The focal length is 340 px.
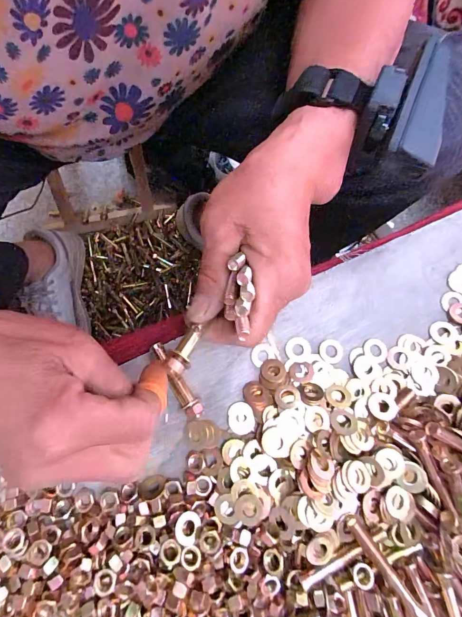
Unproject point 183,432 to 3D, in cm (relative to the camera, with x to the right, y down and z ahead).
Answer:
(-3.3, 8.1, 23.5)

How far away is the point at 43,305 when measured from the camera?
1.754 feet

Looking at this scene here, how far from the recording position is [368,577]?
212 mm

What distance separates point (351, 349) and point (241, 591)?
0.160 metres

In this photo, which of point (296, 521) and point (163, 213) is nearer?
point (296, 521)

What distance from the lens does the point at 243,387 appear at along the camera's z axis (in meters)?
0.241

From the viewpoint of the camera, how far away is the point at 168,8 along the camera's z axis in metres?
0.187

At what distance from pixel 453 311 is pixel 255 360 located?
14.9cm

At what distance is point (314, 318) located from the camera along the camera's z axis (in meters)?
0.253

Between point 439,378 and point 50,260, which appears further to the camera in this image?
point 50,260

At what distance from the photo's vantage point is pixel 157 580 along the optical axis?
20.6 cm

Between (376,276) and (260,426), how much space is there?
138 mm

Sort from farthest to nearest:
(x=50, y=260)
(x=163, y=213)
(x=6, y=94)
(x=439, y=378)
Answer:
(x=163, y=213)
(x=50, y=260)
(x=439, y=378)
(x=6, y=94)

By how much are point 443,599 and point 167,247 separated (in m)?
0.577

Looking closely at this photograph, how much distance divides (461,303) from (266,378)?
0.153m

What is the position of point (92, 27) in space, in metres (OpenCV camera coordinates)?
(-0.083, -0.167, 0.181)

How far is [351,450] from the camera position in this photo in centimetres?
22.6

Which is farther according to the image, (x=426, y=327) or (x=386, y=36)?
(x=426, y=327)

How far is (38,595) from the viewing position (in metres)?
0.203

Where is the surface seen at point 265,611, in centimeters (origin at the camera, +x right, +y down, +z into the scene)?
(1.9, 17.5, 21.9)

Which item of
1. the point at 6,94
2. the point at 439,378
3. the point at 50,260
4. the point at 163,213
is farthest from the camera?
the point at 163,213

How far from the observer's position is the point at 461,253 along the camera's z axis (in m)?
0.266

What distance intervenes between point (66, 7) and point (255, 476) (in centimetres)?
29.4
